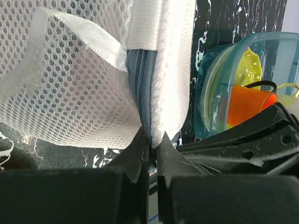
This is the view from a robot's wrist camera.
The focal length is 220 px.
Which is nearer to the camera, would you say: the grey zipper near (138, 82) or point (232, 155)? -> the grey zipper near (138, 82)
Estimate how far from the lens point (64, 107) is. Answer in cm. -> 13.8 cm
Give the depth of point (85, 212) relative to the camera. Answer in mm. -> 32 mm
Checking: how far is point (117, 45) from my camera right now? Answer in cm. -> 10.6 cm
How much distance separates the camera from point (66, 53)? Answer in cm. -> 12.0 cm
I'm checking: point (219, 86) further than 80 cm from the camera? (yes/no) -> no
